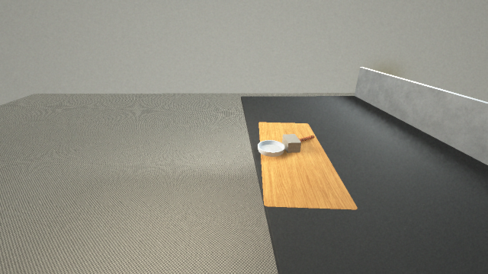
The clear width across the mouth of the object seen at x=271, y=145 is 106 mm.
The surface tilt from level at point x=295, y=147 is 90 degrees.
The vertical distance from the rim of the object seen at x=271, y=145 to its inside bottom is 18 mm.
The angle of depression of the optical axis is 25 degrees.
